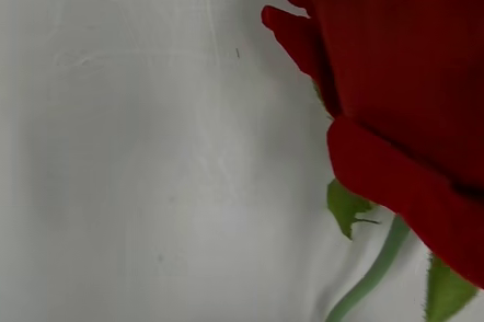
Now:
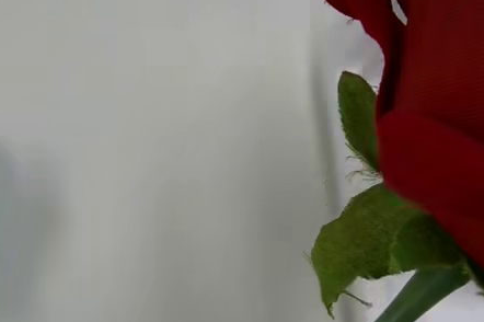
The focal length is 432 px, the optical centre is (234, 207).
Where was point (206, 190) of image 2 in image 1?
out of view
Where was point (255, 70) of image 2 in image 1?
out of view
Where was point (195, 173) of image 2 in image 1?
out of view
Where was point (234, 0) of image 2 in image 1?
out of view
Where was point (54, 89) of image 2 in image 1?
out of view
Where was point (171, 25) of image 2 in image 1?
out of view
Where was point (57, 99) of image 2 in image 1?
out of view
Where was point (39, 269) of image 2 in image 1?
out of view
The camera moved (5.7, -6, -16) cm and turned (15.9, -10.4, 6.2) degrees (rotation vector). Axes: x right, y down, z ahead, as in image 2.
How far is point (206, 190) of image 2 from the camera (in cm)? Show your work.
In image 1: out of view, so can't triangulate
Depth by eye ≈ 27.3 cm
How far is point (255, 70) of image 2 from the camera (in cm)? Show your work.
In image 1: out of view, so can't triangulate
Depth by eye ≈ 26.3 cm
